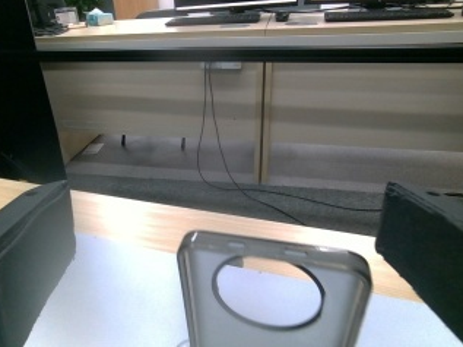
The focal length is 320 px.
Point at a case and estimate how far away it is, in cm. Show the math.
Position in the image: (212, 251)
Edges: (183, 289), (370, 289)
Size in pixels = 370 - 183 = 187 px
True size ≈ 8.4 cm
Depth = focal length × true size / size in pixels = 320 × 8.4 / 187 = 14.4 cm
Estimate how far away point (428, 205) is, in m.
0.08
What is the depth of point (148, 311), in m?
0.30
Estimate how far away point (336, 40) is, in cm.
92.1
